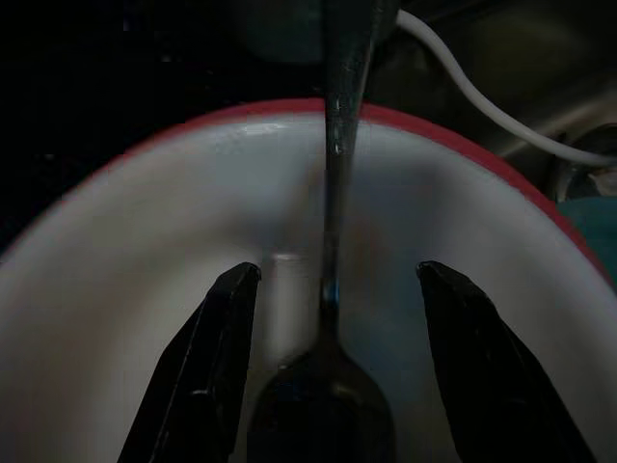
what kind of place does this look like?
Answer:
Dimly lit, looks like a kitchen sink area
If you measured straight from the spot at pixel <562, 304> to the dark spoon @ <328, 290> with a ruler, what would you get (inches)? Answer in JSON.
Answer:
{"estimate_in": 2.5}
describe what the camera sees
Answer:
A dim wrist-camera view of two black gripper fingers on either side of a metal spoon, over a white round dish with a red rim, with a white cable behind it.
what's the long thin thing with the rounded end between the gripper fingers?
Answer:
It's a metal spoon, with its bowl end toward the bottom of the view.
